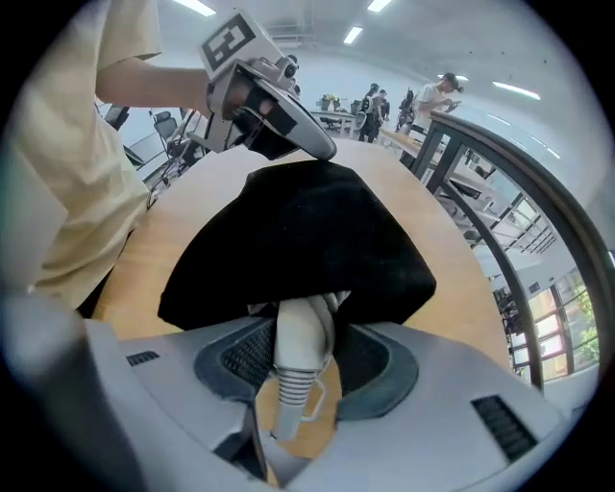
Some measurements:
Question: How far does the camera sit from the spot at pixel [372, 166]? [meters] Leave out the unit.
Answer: 0.427

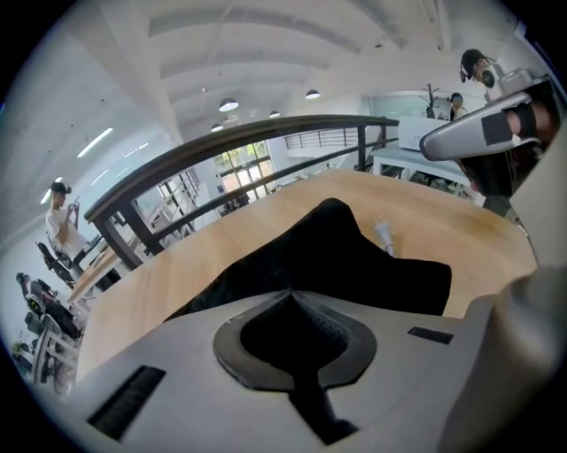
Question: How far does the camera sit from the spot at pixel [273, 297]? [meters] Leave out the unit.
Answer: 0.090

